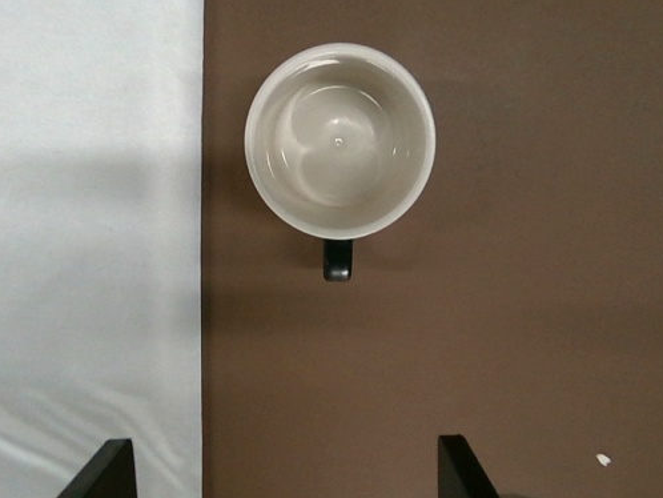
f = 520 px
- Work out how far pixel (209, 374) is from the camera's viewpoint.
- 0.368 meters
- Not the pixel distance, the real one: how far is pixel (482, 282) from pixel (220, 32)?
- 0.243 meters
- what is distance of pixel (409, 280) to the camera
- 0.360 meters
- In this picture, how far from the camera is pixel (270, 32)?
- 0.336 meters
